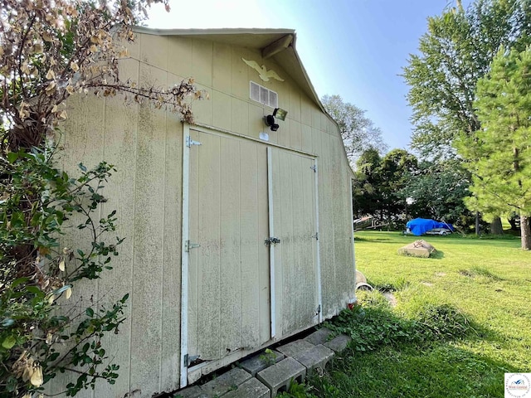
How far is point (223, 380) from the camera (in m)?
1.903
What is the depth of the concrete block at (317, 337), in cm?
269.3
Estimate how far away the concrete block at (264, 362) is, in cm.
218.9
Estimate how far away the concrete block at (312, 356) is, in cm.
228.9
